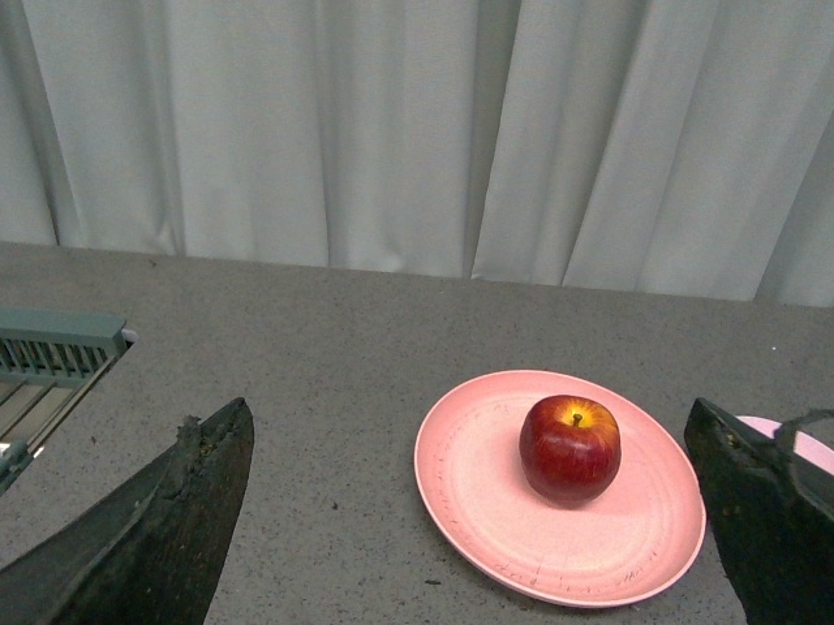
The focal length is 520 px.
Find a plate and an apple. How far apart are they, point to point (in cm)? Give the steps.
Plate: at (482, 500), depth: about 41.4 cm
Apple: at (570, 449), depth: about 37.8 cm
Difference in the image plane: about 7.7 cm
Depth difference = 41.4 - 37.8 = 3.6 cm
Straight-line distance = sqrt(difference in the image plane^2 + depth difference^2) = sqrt(7.7^2 + 3.6^2) = 8.5 cm
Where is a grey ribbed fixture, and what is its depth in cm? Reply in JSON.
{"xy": [52, 344], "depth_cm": 60.1}
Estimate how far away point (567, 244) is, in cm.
71.0
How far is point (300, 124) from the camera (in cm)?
64.3
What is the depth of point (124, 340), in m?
0.607
